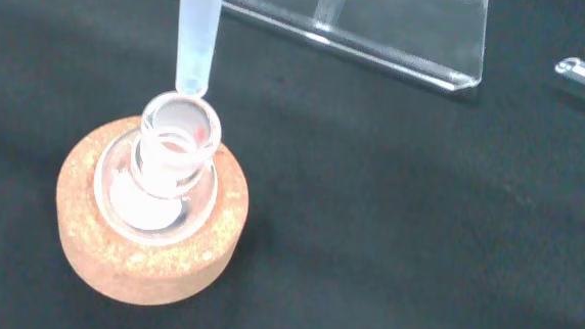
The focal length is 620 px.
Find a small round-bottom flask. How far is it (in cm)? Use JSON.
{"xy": [153, 176], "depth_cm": 22.7}
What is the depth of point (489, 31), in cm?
41.4
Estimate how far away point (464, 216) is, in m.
0.320
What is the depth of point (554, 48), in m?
0.418
